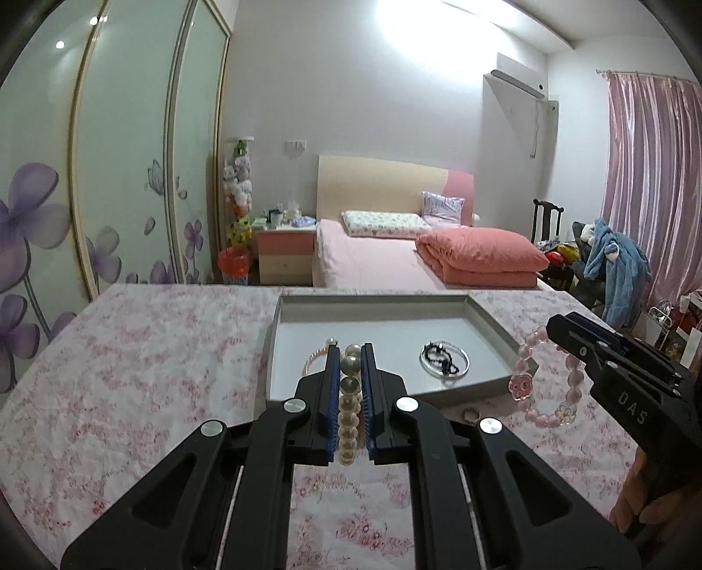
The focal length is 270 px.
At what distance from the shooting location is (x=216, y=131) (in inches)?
70.52

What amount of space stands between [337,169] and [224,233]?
111.2cm

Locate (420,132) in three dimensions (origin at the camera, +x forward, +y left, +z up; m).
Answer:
(2.132, -0.635, 1.395)

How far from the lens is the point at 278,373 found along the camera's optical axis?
0.981 ft

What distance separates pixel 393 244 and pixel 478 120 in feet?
5.633

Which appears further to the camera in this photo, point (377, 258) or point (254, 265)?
point (254, 265)

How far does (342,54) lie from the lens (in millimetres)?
1722

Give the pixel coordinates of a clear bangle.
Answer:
(467, 361)

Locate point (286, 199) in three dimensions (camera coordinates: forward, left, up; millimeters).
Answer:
(2217, 554, 743)

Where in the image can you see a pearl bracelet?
(350, 408)

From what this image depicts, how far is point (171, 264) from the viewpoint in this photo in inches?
54.24

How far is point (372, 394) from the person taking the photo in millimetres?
83

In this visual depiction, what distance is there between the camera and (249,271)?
2.140m

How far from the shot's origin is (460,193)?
2.346 metres

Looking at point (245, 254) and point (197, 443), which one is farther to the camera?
point (245, 254)

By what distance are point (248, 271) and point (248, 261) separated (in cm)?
10.9

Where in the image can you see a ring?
(470,413)

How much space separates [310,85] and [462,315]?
228.6 centimetres

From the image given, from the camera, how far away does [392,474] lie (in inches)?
7.62

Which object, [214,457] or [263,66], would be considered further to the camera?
[263,66]
